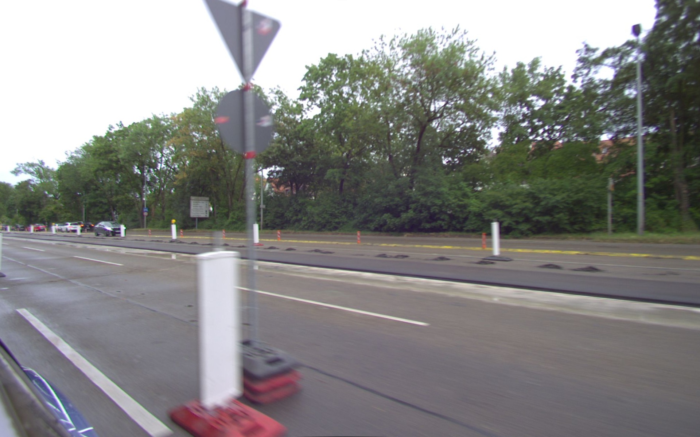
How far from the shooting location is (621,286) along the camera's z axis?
7469mm

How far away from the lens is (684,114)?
1946cm

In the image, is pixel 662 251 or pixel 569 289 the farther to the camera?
pixel 662 251

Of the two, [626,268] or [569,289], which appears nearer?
[569,289]

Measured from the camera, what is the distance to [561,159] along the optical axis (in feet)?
80.0

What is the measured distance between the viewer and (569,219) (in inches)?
825

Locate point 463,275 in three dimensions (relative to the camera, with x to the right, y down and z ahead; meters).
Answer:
(3.04, 1.43, 9.25)

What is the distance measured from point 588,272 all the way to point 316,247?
41.9ft

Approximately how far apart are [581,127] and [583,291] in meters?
19.8

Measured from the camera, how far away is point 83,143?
7154 centimetres

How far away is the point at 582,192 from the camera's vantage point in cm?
2026

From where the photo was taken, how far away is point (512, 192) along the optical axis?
892 inches

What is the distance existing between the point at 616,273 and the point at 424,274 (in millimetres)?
4573

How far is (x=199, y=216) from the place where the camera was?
47782mm

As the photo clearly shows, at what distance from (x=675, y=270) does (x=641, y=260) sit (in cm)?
224

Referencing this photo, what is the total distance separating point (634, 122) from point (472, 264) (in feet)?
61.3

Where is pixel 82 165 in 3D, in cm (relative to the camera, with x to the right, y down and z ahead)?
(-5009, -965, 6963)

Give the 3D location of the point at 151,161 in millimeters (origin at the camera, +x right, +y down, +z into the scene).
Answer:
(-26958, -7537, 50910)

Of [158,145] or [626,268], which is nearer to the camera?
[626,268]

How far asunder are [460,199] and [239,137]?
2381cm

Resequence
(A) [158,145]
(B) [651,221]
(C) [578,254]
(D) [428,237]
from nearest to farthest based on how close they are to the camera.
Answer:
(C) [578,254] < (B) [651,221] < (D) [428,237] < (A) [158,145]

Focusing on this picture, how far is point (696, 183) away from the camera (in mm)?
20960

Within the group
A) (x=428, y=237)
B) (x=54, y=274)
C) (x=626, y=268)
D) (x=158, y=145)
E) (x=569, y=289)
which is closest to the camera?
(x=569, y=289)
